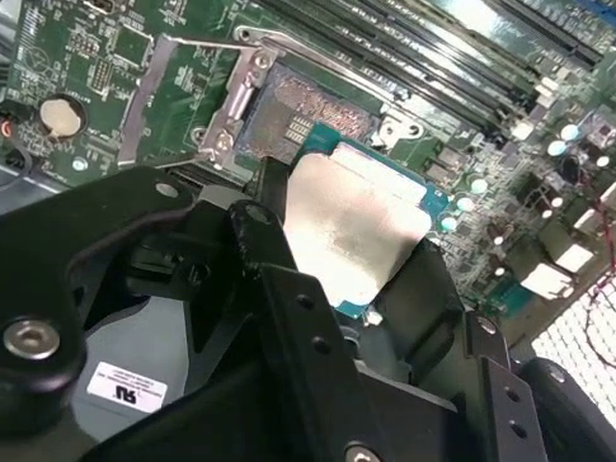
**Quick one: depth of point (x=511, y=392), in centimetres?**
approximately 9.3 cm

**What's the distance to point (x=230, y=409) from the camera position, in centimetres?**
approximately 7.0 cm

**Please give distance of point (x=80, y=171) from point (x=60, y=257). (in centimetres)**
approximately 22.5 cm

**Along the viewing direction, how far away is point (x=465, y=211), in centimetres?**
approximately 28.0 cm

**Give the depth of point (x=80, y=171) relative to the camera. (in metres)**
approximately 0.278 m

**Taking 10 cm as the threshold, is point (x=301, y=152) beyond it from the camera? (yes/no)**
yes

